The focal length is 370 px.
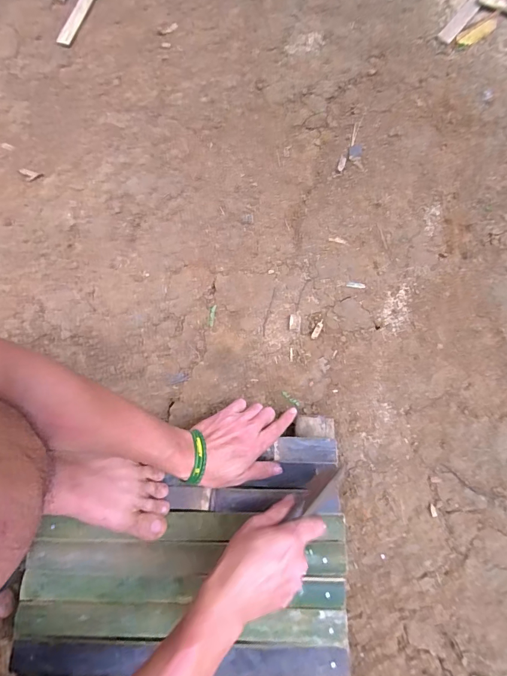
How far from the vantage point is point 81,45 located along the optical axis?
77.1cm

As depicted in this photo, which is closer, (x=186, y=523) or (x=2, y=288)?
(x=186, y=523)

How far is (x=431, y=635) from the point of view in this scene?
556mm

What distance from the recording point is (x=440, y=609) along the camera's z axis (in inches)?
21.88

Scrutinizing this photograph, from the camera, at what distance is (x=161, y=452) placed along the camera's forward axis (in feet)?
1.440

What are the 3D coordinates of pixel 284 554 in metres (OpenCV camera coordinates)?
(0.033, 0.228, 0.405)

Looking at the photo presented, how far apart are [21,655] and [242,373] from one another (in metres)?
0.434

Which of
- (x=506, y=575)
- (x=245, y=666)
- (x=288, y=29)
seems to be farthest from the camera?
(x=288, y=29)

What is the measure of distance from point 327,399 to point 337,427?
0.151ft

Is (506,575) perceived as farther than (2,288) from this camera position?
No

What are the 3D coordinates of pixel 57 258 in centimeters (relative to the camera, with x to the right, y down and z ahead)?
(-34.8, -14.2, 66.3)

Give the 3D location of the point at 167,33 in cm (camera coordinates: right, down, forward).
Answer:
(-18.3, -65.0, 75.6)

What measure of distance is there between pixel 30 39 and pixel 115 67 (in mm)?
215

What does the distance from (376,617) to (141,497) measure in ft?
1.276

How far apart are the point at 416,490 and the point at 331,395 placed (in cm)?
19.0

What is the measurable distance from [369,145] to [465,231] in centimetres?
23.5

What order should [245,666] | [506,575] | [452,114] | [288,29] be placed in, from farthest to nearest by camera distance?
[288,29] > [452,114] > [506,575] > [245,666]

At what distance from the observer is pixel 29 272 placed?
2.176 ft

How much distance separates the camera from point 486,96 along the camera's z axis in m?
0.673

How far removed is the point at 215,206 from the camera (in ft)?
2.166

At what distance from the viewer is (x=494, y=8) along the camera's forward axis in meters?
0.725

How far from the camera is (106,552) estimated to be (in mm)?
497

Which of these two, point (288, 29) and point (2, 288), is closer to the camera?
point (2, 288)
